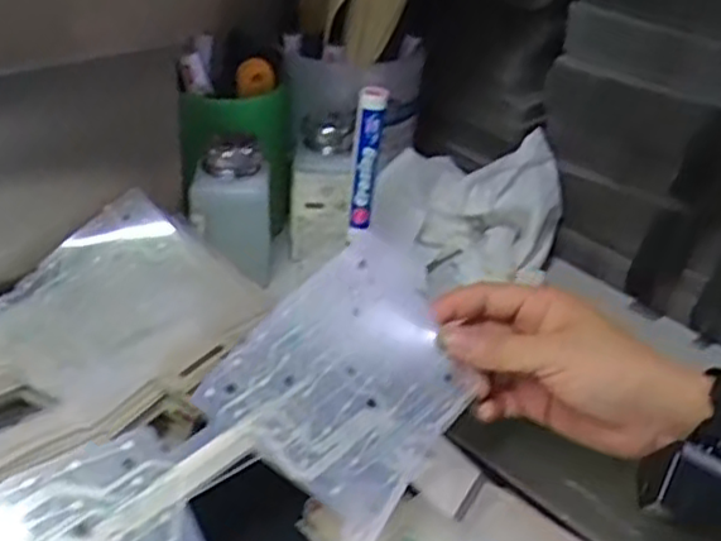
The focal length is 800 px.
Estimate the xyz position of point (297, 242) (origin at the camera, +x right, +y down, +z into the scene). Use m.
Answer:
(-0.047, -0.021, 0.587)

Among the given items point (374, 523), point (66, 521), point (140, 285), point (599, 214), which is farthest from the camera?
point (599, 214)

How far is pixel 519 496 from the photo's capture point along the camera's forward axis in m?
0.410

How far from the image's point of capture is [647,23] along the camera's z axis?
0.487 meters

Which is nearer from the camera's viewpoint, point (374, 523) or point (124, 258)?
point (374, 523)

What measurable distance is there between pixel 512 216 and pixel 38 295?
1.103 ft

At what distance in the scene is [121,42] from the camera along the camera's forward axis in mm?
606

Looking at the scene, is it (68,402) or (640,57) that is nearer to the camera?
(68,402)

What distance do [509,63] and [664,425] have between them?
33.8cm

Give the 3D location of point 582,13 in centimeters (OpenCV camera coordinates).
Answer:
(14.3, -16.6, 51.8)

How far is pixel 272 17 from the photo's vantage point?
23.90 inches

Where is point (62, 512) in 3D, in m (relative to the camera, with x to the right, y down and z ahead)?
(-0.111, 0.090, 0.294)

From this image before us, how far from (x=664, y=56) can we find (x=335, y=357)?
10.96 inches

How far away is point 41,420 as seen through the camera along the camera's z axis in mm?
386

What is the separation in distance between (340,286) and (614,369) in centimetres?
13.9

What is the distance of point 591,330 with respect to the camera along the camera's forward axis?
1.293 feet

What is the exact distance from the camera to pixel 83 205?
501 millimetres

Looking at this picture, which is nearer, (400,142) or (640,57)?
(640,57)

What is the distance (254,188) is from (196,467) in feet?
0.802

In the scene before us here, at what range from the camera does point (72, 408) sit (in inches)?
15.51

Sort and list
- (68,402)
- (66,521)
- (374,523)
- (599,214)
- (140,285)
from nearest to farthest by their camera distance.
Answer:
1. (66,521)
2. (374,523)
3. (68,402)
4. (140,285)
5. (599,214)

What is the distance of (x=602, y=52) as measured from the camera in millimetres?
531

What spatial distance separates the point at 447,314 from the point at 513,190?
0.179 m
